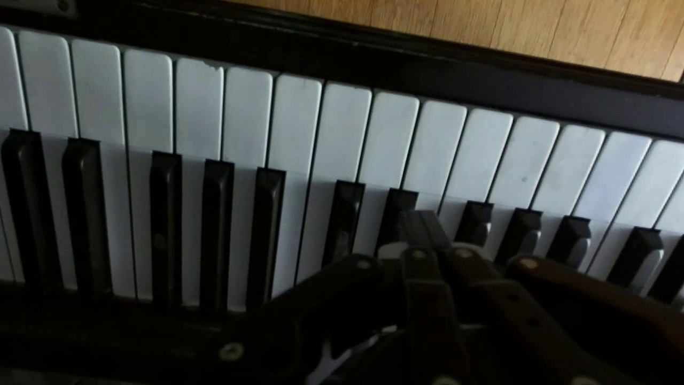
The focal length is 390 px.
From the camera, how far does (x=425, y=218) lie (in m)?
0.156

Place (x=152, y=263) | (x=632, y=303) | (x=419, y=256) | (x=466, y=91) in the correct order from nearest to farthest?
(x=632, y=303), (x=419, y=256), (x=466, y=91), (x=152, y=263)

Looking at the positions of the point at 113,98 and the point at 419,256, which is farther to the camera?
the point at 113,98

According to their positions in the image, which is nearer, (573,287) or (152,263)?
(573,287)

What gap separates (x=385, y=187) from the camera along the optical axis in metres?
0.202

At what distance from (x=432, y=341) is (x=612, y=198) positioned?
17.1 centimetres

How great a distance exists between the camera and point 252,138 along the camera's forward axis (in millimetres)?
195

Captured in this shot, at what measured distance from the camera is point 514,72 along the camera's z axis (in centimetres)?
18.4

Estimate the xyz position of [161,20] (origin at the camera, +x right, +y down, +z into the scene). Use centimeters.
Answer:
(-8.3, -7.9, 18.0)

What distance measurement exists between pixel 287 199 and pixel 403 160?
0.064 meters

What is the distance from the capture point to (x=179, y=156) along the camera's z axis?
20.0 cm

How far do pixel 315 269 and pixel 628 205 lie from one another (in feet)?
0.552

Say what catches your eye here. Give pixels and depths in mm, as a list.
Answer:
- black key (404, 199): 200 mm
- dark key rail (299, 51): 183 mm

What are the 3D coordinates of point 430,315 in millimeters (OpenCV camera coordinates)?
(20, 28, 90)

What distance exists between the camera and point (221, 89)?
187 mm

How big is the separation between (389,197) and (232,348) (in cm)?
13.0

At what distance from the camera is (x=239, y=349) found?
8.6 centimetres

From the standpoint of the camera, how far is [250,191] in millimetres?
206
